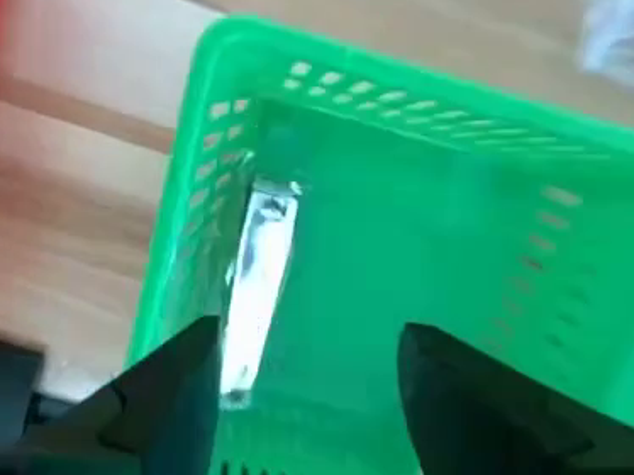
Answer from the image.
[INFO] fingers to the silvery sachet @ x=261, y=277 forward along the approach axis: 0.06 metres
